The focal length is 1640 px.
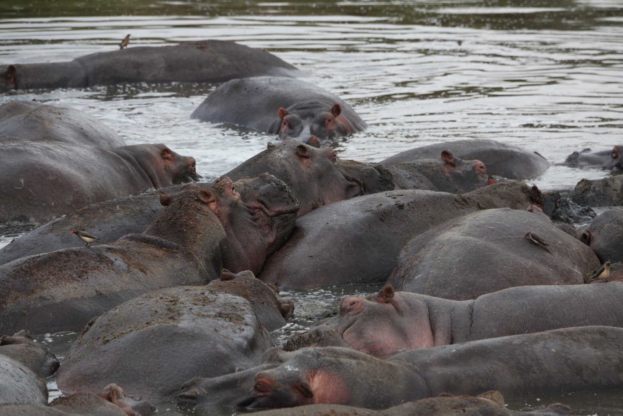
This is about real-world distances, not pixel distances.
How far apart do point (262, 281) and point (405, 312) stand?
79.0 inches

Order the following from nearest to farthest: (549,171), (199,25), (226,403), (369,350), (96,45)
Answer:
(226,403)
(369,350)
(549,171)
(96,45)
(199,25)

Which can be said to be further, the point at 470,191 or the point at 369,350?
the point at 470,191

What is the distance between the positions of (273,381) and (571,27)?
1559 inches

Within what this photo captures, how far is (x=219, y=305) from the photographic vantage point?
8.78 meters

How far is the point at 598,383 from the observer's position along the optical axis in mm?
7719

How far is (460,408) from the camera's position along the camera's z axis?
652cm

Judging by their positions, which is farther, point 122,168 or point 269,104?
point 269,104

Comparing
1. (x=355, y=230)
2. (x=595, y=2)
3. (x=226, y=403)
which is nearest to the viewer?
(x=226, y=403)

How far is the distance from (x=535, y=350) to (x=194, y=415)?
69.4 inches

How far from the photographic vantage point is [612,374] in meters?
7.76

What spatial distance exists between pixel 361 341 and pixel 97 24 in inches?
1526

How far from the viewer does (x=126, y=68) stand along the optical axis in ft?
101

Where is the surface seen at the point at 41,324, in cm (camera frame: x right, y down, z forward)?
(-153, 66, 925)

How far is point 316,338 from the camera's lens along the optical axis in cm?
803

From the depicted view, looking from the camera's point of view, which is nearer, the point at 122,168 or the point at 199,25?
the point at 122,168

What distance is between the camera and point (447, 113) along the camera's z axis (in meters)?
26.5

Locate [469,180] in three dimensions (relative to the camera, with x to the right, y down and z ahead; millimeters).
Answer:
(1470, -254, 15281)

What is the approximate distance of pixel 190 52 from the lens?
30875 millimetres

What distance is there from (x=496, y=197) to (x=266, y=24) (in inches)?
1327

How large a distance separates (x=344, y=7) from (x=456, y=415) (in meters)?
50.5

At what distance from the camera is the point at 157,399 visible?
7.58 meters

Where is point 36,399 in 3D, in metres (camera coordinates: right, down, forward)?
(-1.23, 0.86, 7.36)
